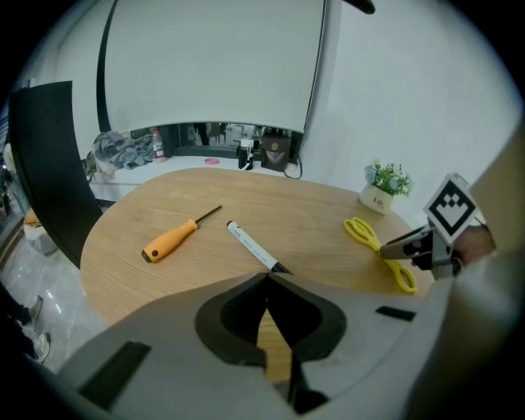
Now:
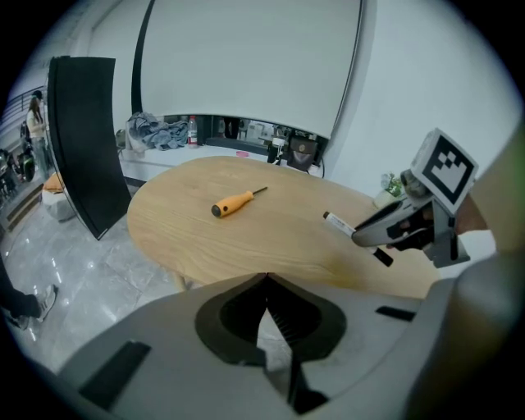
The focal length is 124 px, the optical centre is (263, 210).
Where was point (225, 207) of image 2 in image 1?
[155, 252]
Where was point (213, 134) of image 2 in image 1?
[182, 143]
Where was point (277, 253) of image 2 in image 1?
hidden
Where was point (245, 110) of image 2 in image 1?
[212, 114]
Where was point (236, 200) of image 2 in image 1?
[172, 237]
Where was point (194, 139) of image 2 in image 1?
[161, 152]
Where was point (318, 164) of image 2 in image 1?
[295, 161]
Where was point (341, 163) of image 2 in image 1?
[319, 159]
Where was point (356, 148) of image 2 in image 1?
[333, 139]
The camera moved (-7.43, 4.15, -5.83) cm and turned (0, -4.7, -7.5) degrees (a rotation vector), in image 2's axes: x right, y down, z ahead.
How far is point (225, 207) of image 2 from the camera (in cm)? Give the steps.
Match in image 1: (155, 252)
Lens distortion: too large to triangulate
Estimated depth ≈ 20.0 cm
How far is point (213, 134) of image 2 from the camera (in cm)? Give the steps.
Match in image 1: (182, 143)
Lens distortion: too large to triangulate
Estimated depth ≈ 94.2 cm
